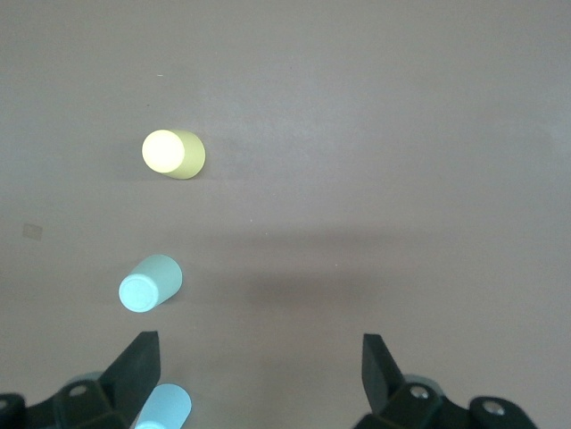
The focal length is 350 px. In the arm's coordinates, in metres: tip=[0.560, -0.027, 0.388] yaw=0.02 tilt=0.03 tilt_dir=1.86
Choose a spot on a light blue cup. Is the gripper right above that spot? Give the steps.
Light blue cup: at (155, 279)
Where the gripper would land: (280, 231)
Gap right in the image ≈ -0.177 m
Gap up in the image ≈ -0.056 m
Image right, in the arm's axes = (cos(yaw), sin(yaw)) = (cos(0.02), sin(0.02)) = (1.000, 0.020)
Image up, in the arm's axes = (-sin(yaw), cos(yaw)) = (-0.020, 1.000)
Move = gap right × image right + gap up × image up = -0.177 × (1.000, 0.020) + (-0.056) × (-0.020, 1.000) = (-0.176, -0.060) m
Goal = tip + move = (0.560, -0.027) + (-0.176, -0.060) = (0.384, -0.087) m
Length of the move = √((-0.176)² + (-0.060)²) = 0.186 m
Lined up (within 0.02 m)? 0.186 ≥ 0.02, so no
